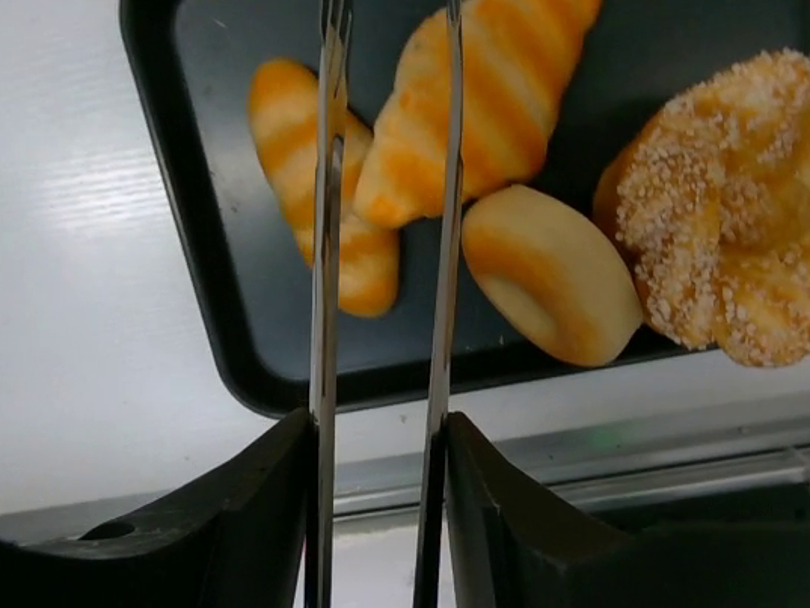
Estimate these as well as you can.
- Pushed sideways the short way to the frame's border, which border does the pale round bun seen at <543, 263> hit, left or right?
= right
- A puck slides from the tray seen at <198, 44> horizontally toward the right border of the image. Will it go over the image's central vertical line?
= yes
